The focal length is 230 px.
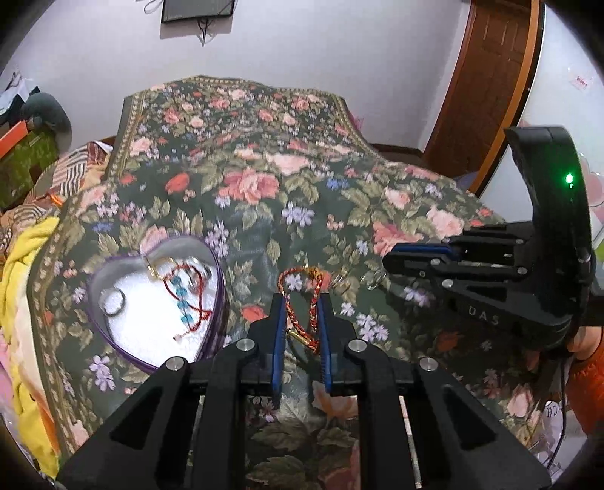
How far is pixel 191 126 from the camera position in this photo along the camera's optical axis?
0.48 meters

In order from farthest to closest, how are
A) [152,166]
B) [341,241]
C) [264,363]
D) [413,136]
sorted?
[413,136] > [152,166] > [341,241] > [264,363]

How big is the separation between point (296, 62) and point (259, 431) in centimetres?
163.3

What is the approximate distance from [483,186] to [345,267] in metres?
1.29

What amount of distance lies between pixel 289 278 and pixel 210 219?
0.284 feet

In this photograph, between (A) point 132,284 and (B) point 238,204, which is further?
(B) point 238,204

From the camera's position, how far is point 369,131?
175.1cm

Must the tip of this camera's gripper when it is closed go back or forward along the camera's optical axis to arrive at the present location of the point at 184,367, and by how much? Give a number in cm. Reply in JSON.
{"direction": "back", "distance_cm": 6.7}

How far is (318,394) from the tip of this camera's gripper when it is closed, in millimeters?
63

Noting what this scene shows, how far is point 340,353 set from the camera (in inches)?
2.97

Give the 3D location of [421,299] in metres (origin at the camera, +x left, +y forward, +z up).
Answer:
(-0.105, 0.183, -0.051)

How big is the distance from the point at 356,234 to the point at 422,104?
2178mm

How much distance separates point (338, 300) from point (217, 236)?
0.12 metres

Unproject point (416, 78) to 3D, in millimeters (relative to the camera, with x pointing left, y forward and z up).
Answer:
(-967, 1418, 1399)

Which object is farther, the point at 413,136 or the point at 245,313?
the point at 413,136

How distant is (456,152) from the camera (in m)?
1.59

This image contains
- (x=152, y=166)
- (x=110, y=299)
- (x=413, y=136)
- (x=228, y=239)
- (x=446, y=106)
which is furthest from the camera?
(x=413, y=136)

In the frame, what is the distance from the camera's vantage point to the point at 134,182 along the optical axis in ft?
0.71

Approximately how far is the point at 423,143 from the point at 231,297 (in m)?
2.46

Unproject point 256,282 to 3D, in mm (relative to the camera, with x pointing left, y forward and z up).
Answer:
(37, 179, -31)

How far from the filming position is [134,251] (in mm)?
169

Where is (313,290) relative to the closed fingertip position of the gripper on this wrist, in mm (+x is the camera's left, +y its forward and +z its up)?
(-9, 54, -4)

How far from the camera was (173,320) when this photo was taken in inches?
4.77

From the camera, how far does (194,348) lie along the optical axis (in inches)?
4.21

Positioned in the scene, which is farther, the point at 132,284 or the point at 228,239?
the point at 228,239

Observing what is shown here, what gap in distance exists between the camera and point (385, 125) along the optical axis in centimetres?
174.8

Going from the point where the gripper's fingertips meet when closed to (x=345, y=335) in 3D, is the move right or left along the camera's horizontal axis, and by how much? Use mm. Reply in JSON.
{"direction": "right", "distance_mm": 17}
